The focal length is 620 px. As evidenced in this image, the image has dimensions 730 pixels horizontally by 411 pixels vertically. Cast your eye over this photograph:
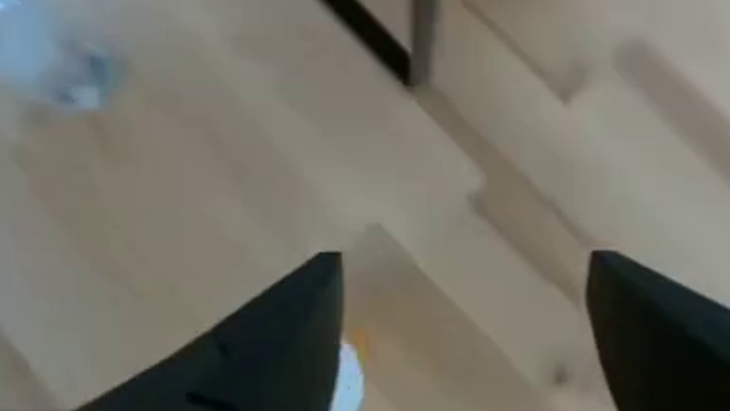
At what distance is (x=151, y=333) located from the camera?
0.252 metres

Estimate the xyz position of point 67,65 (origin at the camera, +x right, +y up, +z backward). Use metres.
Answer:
(-0.120, 0.057, -0.263)

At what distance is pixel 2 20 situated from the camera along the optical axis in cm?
21.1

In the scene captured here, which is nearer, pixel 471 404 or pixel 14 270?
pixel 471 404

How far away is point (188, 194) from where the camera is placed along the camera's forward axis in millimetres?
256

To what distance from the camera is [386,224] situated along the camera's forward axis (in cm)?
24.7

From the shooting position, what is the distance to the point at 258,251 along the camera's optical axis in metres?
0.251

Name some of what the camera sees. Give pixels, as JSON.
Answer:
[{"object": "clear bottle", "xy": [6, 31]}]

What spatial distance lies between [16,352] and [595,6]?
0.879ft

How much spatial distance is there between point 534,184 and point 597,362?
7.3cm

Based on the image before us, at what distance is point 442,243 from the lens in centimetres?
24.4

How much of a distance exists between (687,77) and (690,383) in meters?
0.204

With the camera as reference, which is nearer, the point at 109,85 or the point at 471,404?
the point at 471,404

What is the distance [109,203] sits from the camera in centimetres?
25.9

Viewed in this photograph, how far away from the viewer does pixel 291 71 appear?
0.256 m

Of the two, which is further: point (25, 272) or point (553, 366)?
point (25, 272)

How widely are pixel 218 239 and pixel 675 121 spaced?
0.188 m

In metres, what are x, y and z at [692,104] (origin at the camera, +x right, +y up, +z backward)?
(0.132, 0.041, -0.239)
